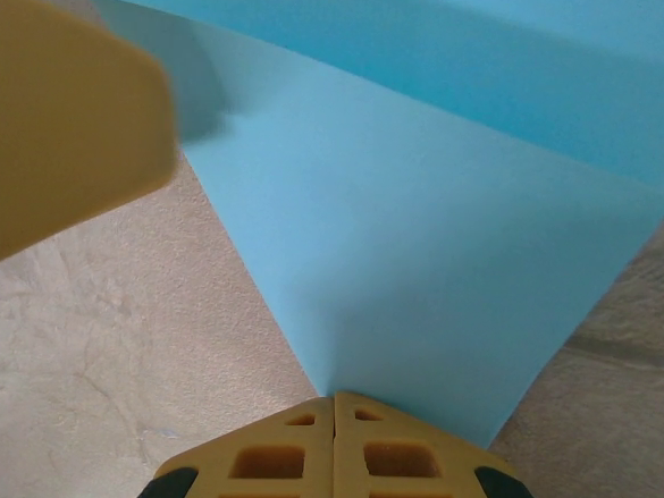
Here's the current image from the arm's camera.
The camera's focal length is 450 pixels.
depth at the spot at (459,109) ... 6.4 centimeters
depth to the spot at (277,245) ... 8.8 centimeters
the spot at (501,355) distance from lens ... 7.1 centimeters
depth at the spot at (445,355) ... 7.6 centimeters
